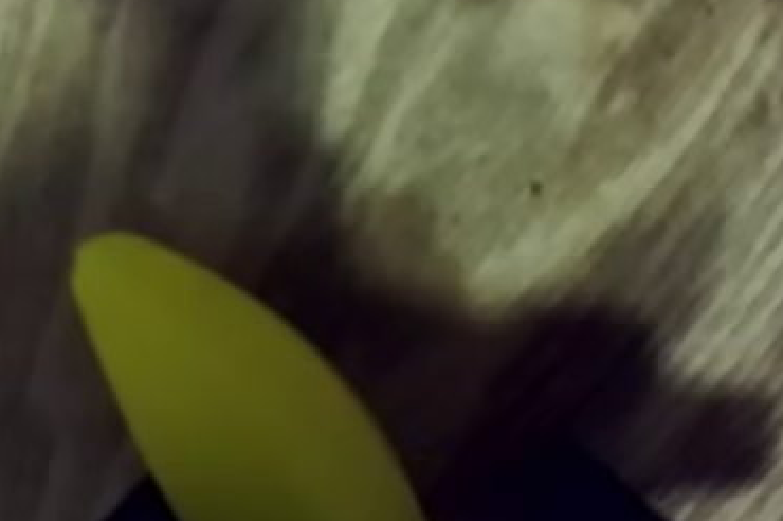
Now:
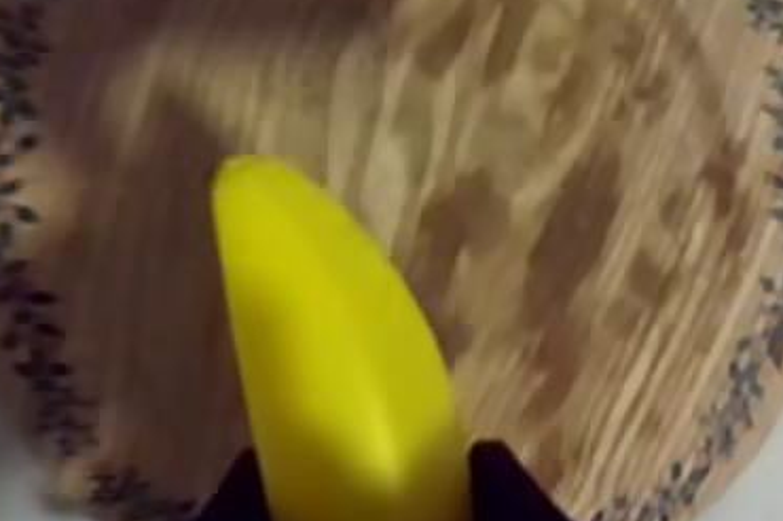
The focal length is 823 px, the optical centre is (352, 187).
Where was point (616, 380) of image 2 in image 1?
out of view
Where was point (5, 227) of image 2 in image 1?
out of view
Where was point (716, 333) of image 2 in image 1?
out of view
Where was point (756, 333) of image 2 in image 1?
out of view
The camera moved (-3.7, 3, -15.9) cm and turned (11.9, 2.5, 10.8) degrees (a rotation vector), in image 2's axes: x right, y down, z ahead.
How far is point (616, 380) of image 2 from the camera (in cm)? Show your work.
Same point in image 1: out of view, so can't triangulate
Depth ≈ 28.2 cm
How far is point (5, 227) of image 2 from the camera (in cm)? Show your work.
Same point in image 1: out of view, so can't triangulate
Depth ≈ 28.7 cm
